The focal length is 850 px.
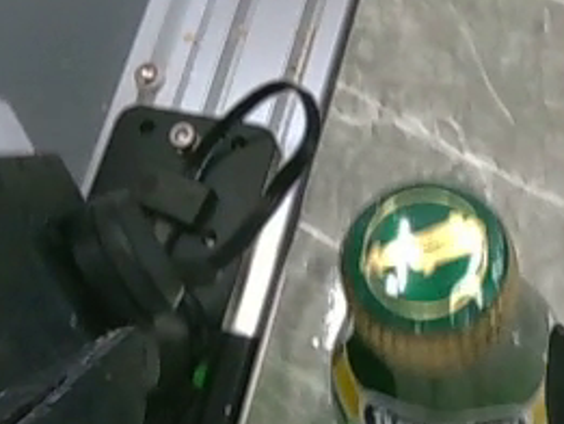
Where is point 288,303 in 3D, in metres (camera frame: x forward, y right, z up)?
(0.325, 0.003, -0.035)

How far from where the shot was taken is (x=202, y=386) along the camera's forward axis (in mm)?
318

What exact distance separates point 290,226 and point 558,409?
0.21 metres

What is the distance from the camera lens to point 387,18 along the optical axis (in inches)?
14.22

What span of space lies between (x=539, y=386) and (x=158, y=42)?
0.836 feet

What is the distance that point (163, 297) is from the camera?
215mm

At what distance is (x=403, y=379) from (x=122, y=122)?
234 mm

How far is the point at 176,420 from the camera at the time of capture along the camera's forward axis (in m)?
0.31

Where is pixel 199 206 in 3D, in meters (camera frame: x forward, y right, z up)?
(0.332, -0.031, 0.002)

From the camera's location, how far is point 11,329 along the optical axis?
7.45 inches

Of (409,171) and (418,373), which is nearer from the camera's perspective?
(418,373)

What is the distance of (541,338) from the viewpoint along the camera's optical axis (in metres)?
0.17

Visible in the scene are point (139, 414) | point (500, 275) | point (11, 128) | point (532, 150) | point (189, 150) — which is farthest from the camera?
point (189, 150)

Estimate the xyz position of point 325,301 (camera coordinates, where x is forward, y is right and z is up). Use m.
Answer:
(0.322, 0.017, -0.034)

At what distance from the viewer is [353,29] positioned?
36.3 cm

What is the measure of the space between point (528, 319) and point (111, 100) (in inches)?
9.80

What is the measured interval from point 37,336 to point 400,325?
0.10m

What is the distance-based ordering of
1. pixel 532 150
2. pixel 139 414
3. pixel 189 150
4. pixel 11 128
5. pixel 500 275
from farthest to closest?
pixel 189 150 → pixel 532 150 → pixel 11 128 → pixel 139 414 → pixel 500 275

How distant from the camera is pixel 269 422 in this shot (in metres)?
0.31

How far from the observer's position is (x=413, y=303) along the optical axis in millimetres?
124

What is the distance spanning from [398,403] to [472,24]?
224mm

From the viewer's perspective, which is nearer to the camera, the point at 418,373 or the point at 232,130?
the point at 418,373

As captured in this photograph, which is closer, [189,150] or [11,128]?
[11,128]
